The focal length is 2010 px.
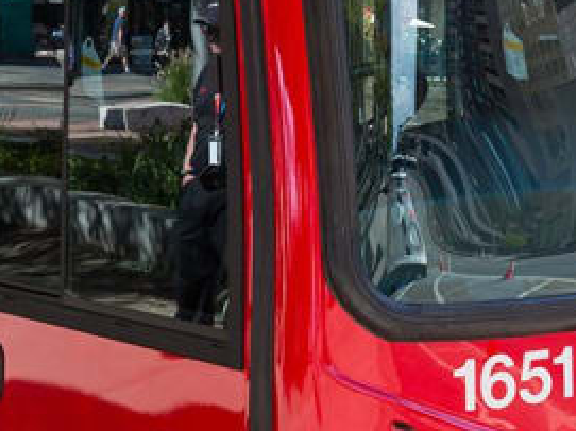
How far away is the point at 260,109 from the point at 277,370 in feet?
1.41

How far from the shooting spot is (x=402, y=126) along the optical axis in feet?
11.0

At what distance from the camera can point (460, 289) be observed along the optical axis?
334 centimetres

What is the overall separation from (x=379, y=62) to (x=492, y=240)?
361 millimetres

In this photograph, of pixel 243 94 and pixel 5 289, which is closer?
pixel 243 94

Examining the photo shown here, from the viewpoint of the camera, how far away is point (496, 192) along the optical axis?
3445mm

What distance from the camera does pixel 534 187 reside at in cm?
348

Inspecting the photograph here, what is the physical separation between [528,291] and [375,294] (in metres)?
0.29

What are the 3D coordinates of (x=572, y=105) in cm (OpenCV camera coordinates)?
(50, -20, 354)

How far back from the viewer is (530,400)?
3.34 metres

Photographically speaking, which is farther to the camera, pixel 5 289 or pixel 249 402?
pixel 5 289

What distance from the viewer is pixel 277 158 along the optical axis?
10.8 ft

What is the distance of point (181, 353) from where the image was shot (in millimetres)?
3499

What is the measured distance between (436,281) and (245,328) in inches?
12.9

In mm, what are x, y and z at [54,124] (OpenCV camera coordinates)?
(-436, -171, 3831)

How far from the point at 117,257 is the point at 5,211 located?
1.34ft

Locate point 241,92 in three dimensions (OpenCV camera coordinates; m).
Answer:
(-0.08, -0.20, 3.35)

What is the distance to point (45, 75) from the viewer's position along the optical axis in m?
3.83

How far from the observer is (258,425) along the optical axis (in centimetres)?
333

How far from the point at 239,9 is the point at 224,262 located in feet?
1.40

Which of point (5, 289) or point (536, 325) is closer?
point (536, 325)
